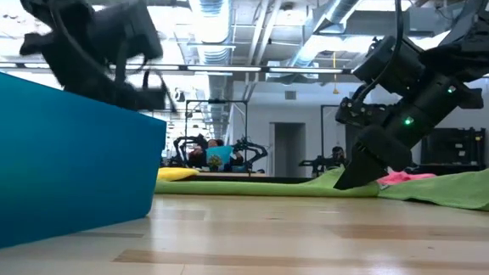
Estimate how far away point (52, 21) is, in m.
0.322
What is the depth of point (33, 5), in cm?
31.7
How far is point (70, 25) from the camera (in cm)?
33.7
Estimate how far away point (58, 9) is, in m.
0.311
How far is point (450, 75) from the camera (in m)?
0.375
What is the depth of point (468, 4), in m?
0.395
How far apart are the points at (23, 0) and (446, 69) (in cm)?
54.0
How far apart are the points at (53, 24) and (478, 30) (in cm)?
52.5
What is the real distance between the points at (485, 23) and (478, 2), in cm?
4.0
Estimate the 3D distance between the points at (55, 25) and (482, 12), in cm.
54.4
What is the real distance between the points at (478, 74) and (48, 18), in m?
0.526
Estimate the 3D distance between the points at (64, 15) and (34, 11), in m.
0.031
